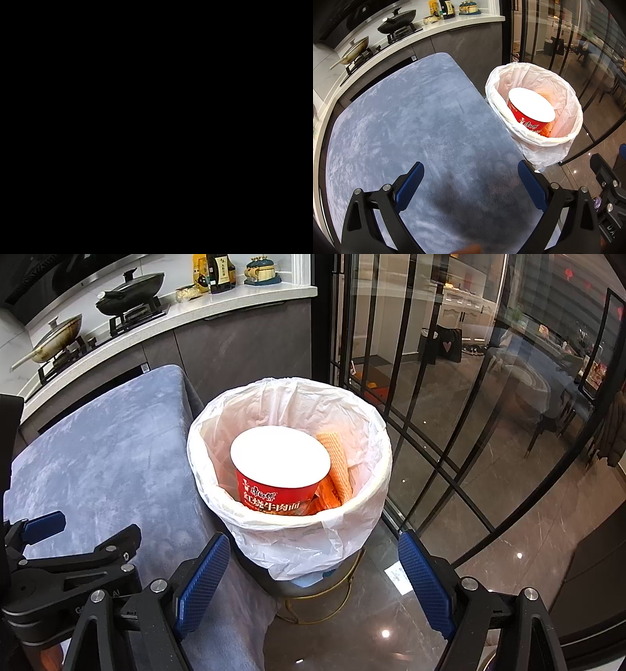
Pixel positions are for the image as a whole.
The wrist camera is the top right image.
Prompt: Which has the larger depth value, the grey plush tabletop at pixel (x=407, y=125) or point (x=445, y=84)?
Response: point (x=445, y=84)

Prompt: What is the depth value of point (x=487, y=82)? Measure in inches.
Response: ~9.9in

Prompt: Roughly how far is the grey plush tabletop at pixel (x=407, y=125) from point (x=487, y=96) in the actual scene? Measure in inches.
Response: ~7.0in

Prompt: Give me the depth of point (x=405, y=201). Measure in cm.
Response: ~6.5cm

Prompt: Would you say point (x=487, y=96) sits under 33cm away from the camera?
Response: yes

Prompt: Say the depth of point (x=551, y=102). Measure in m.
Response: ~0.323m

